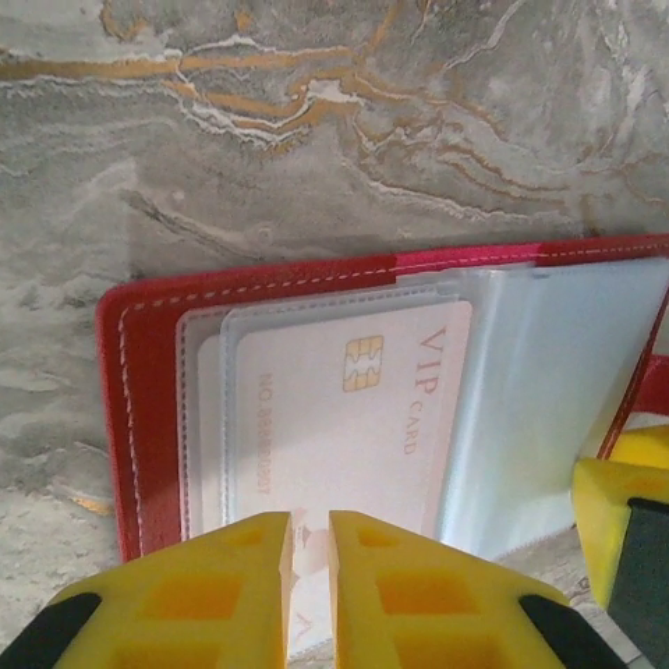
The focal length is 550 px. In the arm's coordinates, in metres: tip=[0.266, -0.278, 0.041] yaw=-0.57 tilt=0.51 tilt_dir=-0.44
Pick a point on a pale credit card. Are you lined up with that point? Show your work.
Pale credit card: pixel (339, 404)
Spot straight below the gripper: (257, 473)
Gap right in the image ≈ 0.018 m
Gap up in the image ≈ 0.010 m
Image right, in the arm's axes = (cos(yaw), sin(yaw)) = (cos(-0.57), sin(-0.57)) = (0.842, -0.540)
Image up, in the arm's axes = (-sin(yaw), cos(yaw)) = (0.540, 0.842)
Move = gap right × image right + gap up × image up = 0.018 × (0.842, -0.540) + 0.010 × (0.540, 0.842) = (0.021, -0.001) m
Target = tip + move = (0.266, -0.278) + (0.021, -0.001) = (0.287, -0.279) m
Length of the move = √(0.021² + (-0.001)²) = 0.021 m
Lined up (within 0.02 m)? 0.021 ≥ 0.02, so no
